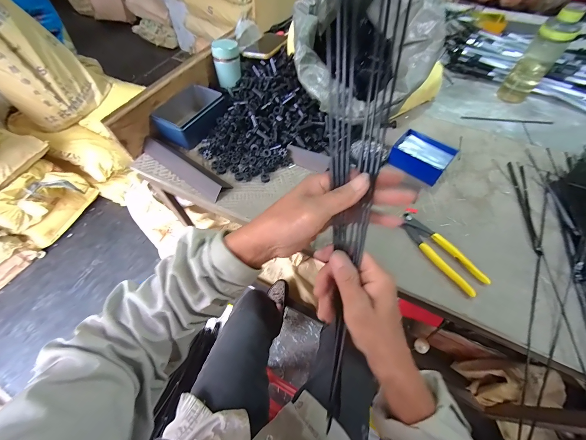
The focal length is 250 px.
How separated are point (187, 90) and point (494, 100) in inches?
32.30

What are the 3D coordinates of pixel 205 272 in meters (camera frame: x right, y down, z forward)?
(-0.081, 0.049, 0.234)

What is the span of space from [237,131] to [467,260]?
524 mm

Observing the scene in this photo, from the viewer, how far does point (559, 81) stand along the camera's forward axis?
66.6cm

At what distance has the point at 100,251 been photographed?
139.0 cm

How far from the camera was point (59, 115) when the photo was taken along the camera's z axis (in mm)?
1394

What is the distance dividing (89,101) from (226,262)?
1842mm

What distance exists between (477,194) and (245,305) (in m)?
0.56

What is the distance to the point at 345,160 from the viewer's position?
0.22 m

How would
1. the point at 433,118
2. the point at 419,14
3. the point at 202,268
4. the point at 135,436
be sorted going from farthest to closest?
1. the point at 433,118
2. the point at 419,14
3. the point at 135,436
4. the point at 202,268

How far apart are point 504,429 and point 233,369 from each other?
0.94m

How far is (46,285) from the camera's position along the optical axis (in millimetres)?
1324

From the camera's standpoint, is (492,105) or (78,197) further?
(78,197)

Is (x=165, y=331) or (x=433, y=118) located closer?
(x=165, y=331)

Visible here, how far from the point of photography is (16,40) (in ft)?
3.74

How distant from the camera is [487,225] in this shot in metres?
0.46

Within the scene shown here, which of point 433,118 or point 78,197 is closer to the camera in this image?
point 433,118

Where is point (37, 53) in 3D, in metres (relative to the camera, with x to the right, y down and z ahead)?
(-1.222, -0.797, 1.200)

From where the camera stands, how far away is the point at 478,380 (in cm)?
85.0

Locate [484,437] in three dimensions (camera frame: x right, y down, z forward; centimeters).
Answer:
(69.0, 78.4, 90.6)

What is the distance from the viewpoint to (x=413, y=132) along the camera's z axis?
54.5 centimetres

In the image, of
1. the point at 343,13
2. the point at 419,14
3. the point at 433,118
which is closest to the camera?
the point at 419,14

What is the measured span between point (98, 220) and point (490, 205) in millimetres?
1883
